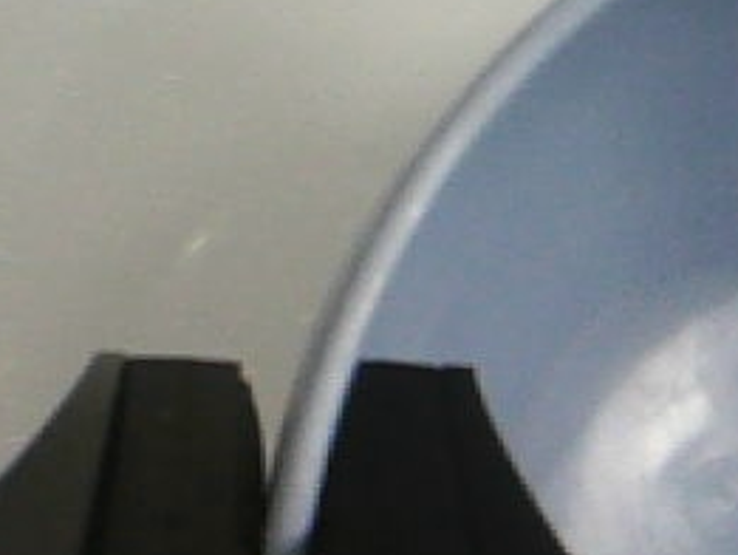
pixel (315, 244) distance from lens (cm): 27.0
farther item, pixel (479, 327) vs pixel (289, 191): pixel (289, 191)
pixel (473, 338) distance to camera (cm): 15.4
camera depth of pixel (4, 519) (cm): 8.9
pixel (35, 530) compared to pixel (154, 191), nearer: pixel (35, 530)
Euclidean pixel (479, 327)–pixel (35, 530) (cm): 7.4
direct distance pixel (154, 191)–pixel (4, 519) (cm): 17.9
